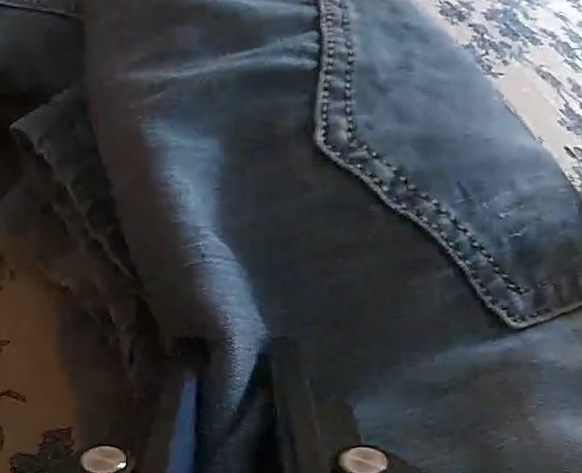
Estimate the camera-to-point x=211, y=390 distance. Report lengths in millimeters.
Point x=211, y=390 sits about 100 millimetres away.
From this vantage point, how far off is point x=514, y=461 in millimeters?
I'd say 103 millimetres.
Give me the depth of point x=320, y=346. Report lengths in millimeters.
114 millimetres, roughly.
